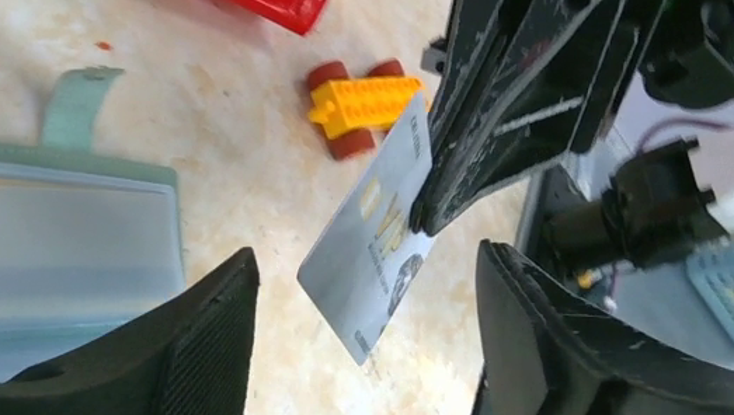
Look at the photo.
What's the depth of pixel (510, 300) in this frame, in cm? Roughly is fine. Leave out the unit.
11
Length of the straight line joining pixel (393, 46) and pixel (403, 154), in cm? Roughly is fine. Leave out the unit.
36
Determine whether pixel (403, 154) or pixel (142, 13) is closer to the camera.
pixel (403, 154)
